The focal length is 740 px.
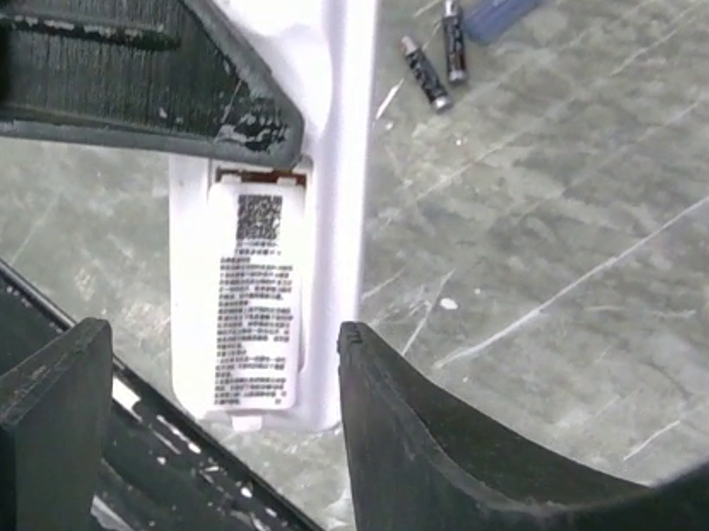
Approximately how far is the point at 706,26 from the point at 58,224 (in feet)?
1.175

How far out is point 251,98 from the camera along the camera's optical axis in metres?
0.155

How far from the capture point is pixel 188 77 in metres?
0.154

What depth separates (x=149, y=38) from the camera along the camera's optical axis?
0.490 ft

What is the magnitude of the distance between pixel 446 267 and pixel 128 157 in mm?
192

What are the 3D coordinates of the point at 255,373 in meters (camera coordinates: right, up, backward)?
(-0.025, -0.026, -0.183)

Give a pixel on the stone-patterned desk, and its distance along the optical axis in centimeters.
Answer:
(708, 258), 36.4 centimeters

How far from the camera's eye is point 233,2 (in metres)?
0.155

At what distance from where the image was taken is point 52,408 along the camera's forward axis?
3.83 inches

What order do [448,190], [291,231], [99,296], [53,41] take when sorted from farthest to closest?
[99,296] → [448,190] → [291,231] → [53,41]

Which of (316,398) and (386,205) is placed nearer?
(316,398)

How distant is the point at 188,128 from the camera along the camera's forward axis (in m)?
0.157

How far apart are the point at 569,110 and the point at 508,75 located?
3.4cm

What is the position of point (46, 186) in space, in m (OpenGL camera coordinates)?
(-0.188, 0.048, -0.431)

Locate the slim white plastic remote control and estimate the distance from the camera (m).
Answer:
(265,292), 0.177 m

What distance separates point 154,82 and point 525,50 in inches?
10.59

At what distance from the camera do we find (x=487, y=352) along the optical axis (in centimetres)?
38.0

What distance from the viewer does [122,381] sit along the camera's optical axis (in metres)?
0.416

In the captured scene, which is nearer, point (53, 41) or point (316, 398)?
point (53, 41)
